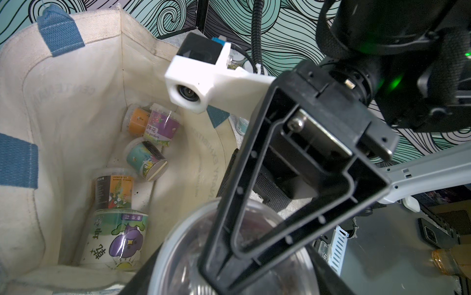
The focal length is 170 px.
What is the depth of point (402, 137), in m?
0.556
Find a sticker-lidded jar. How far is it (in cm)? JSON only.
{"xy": [164, 123], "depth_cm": 35.7}
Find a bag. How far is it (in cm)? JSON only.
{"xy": [85, 64], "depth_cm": 22.6}
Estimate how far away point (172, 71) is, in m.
0.112
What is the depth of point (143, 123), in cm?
36.2
